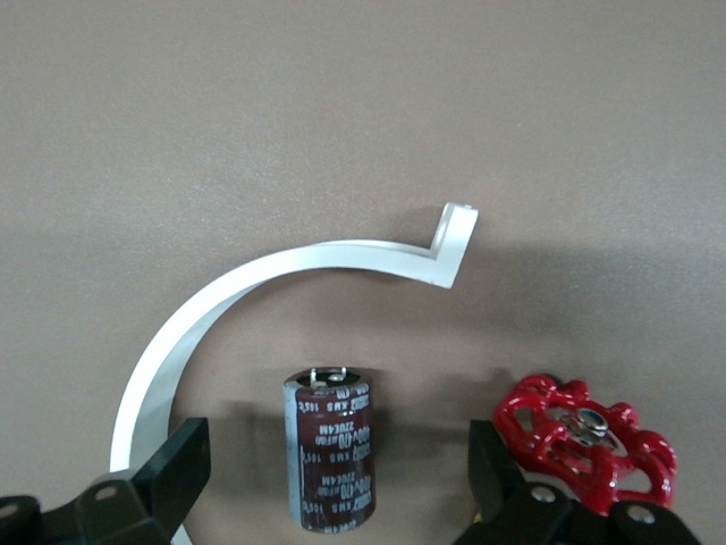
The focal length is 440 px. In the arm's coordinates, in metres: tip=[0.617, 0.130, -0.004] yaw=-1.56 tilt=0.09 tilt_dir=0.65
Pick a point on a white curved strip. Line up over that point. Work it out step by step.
White curved strip: pixel (142, 419)
Going straight down, the gripper lands at: (338, 443)
Offset right in the image ≈ -0.065 m
Offset up in the image ≈ 0.015 m
Image right, in the arm's axes = (cos(yaw), sin(yaw)) = (cos(-1.56), sin(-1.56)) = (0.011, -1.000)
Image up, in the arm's axes = (-sin(yaw), cos(yaw)) = (1.000, 0.011)
Move = offset right × image right + offset up × image up = -0.065 × (0.011, -1.000) + 0.015 × (1.000, 0.011) = (0.014, 0.065) m
Goal = tip + move = (0.617, 0.130) + (0.014, 0.065) = (0.631, 0.195) m
Distance to move = √(0.014² + 0.065²) = 0.066 m
Already lined up (within 0.02 m)? 0.066 ≥ 0.02, so no
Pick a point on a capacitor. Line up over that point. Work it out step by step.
Capacitor: pixel (329, 409)
Going straight down, the gripper lands at: (338, 443)
Offset right in the image ≈ 0.000 m
Offset up in the image ≈ 0.021 m
Image right, in the arm's axes = (cos(yaw), sin(yaw)) = (cos(-1.56), sin(-1.56)) = (0.011, -1.000)
Image up, in the arm's axes = (-sin(yaw), cos(yaw)) = (1.000, 0.011)
Move = offset right × image right + offset up × image up = 0.000 × (0.011, -1.000) + 0.021 × (1.000, 0.011) = (0.021, 0.000) m
Goal = tip + move = (0.617, 0.130) + (0.021, 0.000) = (0.638, 0.130) m
Distance to move = √(0.021² + 0.000²) = 0.021 m
Already lined up (within 0.02 m)? 0.021 ≥ 0.02, so no
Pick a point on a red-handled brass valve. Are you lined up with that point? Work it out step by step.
Red-handled brass valve: pixel (581, 442)
Going straight down, the gripper lands at: (338, 443)
Offset right in the image ≈ 0.073 m
Offset up in the image ≈ 0.014 m
Image right, in the arm's axes = (cos(yaw), sin(yaw)) = (cos(-1.56), sin(-1.56)) = (0.011, -1.000)
Image up, in the arm's axes = (-sin(yaw), cos(yaw)) = (1.000, 0.011)
Move = offset right × image right + offset up × image up = 0.073 × (0.011, -1.000) + 0.014 × (1.000, 0.011) = (0.015, -0.073) m
Goal = tip + move = (0.617, 0.130) + (0.015, -0.073) = (0.632, 0.057) m
Distance to move = √(0.015² + (-0.073)²) = 0.075 m
Lined up (within 0.02 m)? 0.075 ≥ 0.02, so no
